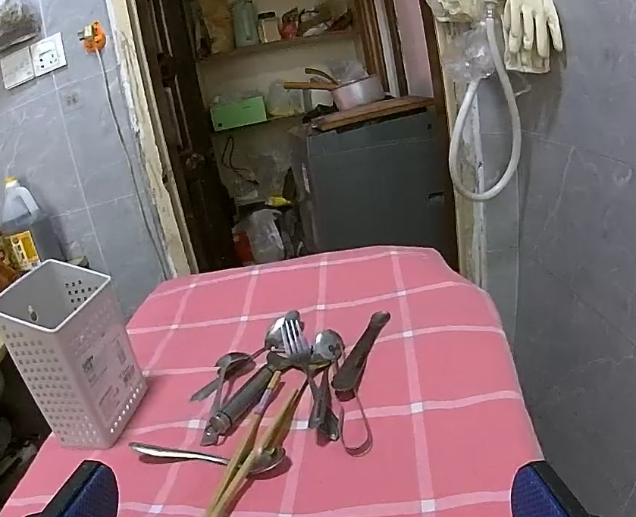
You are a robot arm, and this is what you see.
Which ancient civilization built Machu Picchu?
The Inca

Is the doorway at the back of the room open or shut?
Open

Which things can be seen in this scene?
A pile of spoons, a fork and other utensils on a pink checked cloth, a white perforated basket, a bottle, a pot, shelves, a hose and gloves.

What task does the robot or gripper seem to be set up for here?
Sorting utensils into a holder

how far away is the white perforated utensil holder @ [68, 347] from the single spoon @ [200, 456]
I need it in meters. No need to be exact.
0.18 m

